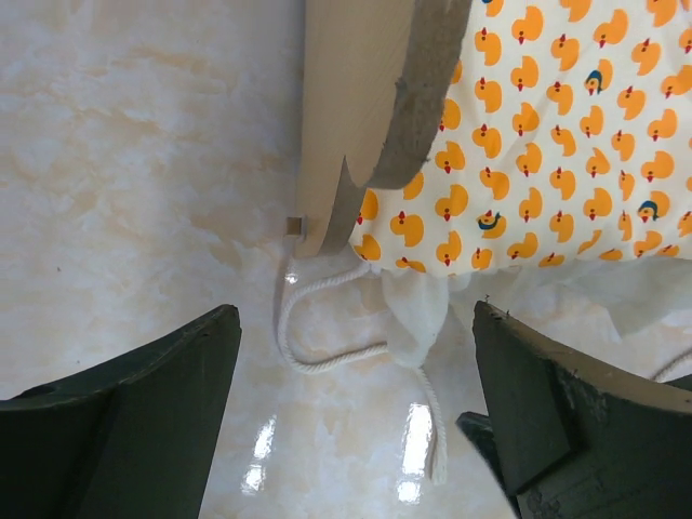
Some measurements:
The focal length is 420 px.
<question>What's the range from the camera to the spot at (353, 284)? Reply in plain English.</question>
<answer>Seen from the camera, the spot at (353, 284) lies at a depth of 31.7cm.</answer>
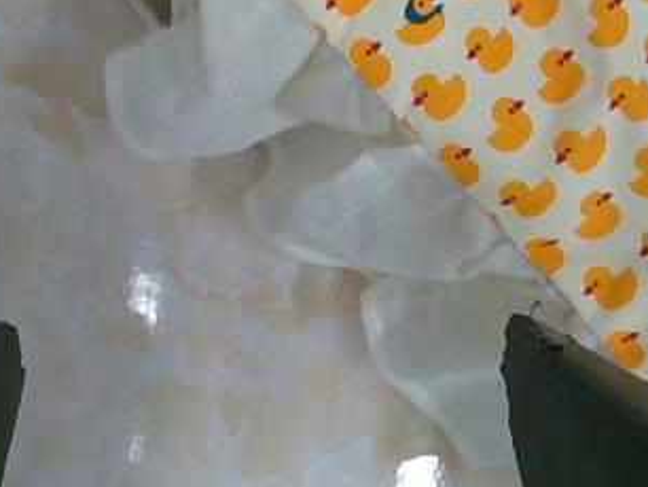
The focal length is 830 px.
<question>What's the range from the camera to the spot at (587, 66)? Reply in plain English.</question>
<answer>Seen from the camera, the spot at (587, 66) lies at a depth of 25.8cm.</answer>
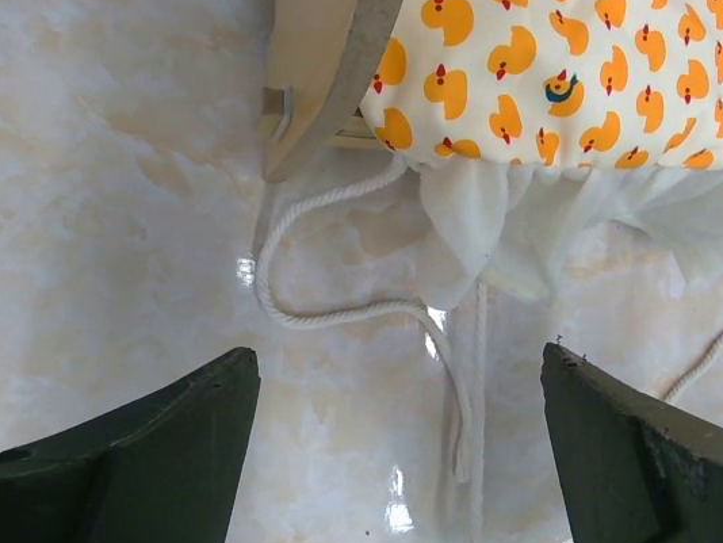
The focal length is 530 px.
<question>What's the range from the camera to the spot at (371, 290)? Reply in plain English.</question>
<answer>Seen from the camera, the spot at (371, 290) lies at a depth of 29.3cm.</answer>
